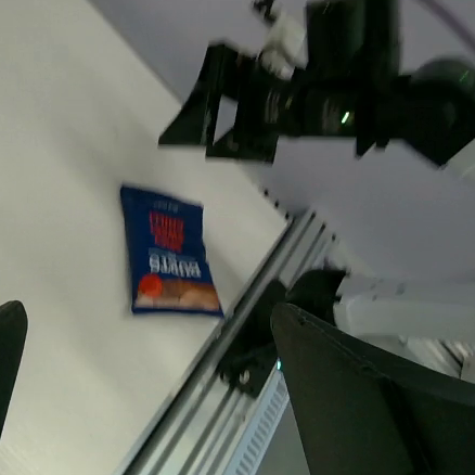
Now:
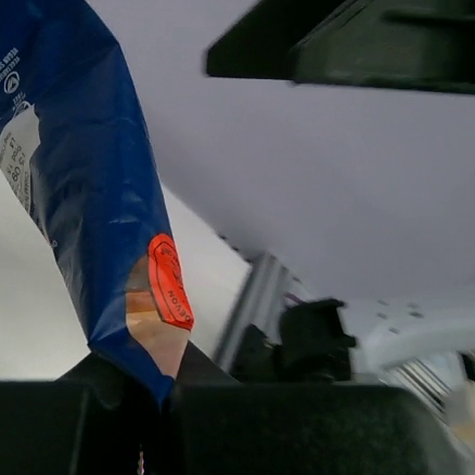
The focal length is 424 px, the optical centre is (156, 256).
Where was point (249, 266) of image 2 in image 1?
[289, 221]
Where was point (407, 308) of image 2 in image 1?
[397, 286]
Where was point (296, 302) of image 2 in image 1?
[329, 257]
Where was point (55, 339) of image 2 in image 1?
[106, 281]
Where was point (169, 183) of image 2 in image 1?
hidden
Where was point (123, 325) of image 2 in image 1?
moved
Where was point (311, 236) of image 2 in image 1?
[353, 199]
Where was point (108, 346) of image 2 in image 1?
on the gripper
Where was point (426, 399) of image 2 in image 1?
[445, 357]
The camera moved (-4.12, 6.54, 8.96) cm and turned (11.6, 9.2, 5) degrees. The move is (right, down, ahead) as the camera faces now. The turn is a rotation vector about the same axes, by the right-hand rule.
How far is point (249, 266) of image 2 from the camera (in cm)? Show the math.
Same point in image 1: (289, 221)
Lens distortion: small
Without the rotation = (289, 221) rotated by (-11.6, -9.2, -5) degrees = (218, 299)
Shift in y = 299 - 266 = 33 px
Pixels from centre = 299 - 256 = 43 px
Depth = (focal length * move down - pixels from centre * move ahead) / shift = (424 * 6.54 - 43 * 8.96) / 33 = (2772.96 - 385.28) / 33 = 2387.68 / 33 = 72.4 cm
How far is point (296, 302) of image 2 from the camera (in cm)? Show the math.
Same point in image 1: (329, 257)
Lens distortion: small
Without the rotation = (329, 257) rotated by (-11.6, -9.2, -5) degrees = (259, 330)
Shift in x = 259 - 296 = -37 px
Pixels from centre = 259 - 156 = 103 px
Depth = (focal length * move right - pixels from centre * move ahead) / shift = (424 * (-4.12) - 103 * 8.96) / (-37) = (-1746.88 - 922.88) / (-37) = -2669.76 / (-37) = 72.2 cm
